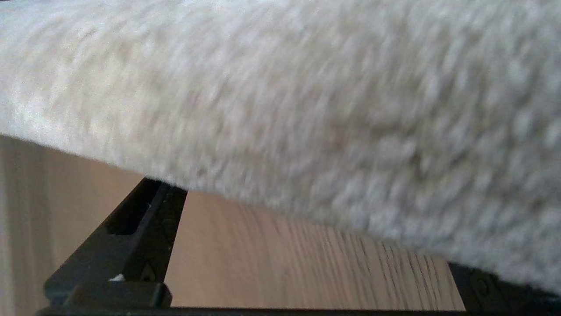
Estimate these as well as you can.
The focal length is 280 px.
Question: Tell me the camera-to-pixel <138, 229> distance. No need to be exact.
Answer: About 7 centimeters.

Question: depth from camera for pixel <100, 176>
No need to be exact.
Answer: Around 37 centimeters.

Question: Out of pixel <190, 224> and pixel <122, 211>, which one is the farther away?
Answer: It's pixel <190, 224>.

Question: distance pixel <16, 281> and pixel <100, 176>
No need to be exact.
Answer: Straight line: 26 centimeters.

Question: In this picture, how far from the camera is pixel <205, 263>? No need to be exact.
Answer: 24 centimeters.

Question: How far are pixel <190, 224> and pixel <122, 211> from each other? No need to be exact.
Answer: roughly 19 centimeters

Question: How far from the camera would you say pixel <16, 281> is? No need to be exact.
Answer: It's 44 centimeters away.

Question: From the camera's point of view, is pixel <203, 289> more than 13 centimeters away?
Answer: Yep.

